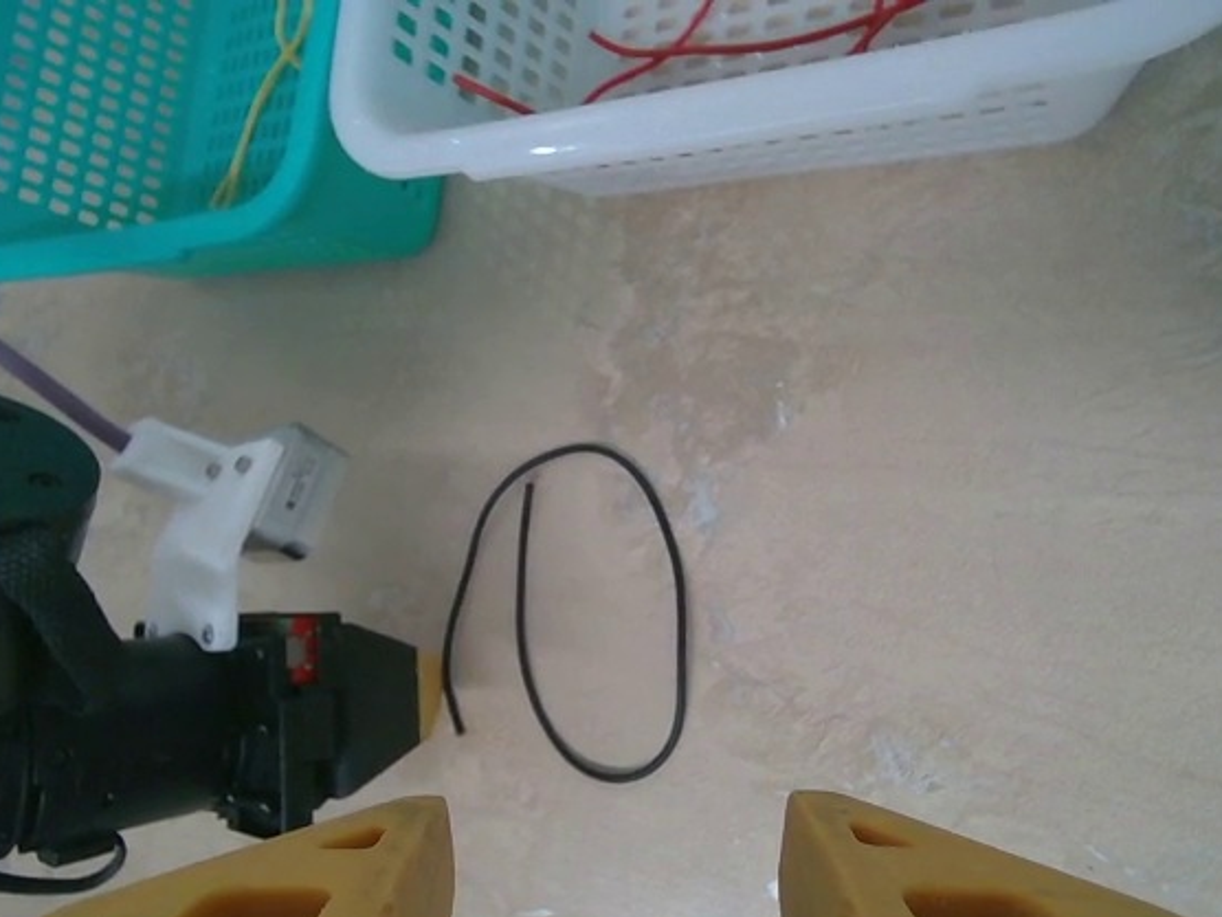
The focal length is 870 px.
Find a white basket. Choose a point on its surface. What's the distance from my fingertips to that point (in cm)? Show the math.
Where the fingertips would meet: pixel (618, 834), depth ≈ 9.4 cm
White basket: pixel (965, 75), depth ≈ 18.8 cm
Forward = object depth - fingertip depth = 18.8 - 9.4 = 9.4 cm
Right of the fingertips ≈ 7.7 cm
Down from the fingertips ≈ -13.2 cm
Total distance = √(forward² + right² + down²) = √(9.4² + 7.7² + (-13.2)²) = 17.9 cm
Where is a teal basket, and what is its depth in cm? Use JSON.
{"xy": [97, 119], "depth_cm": 45.7}
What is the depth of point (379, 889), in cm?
7.1
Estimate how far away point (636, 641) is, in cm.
32.4
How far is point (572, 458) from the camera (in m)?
0.348
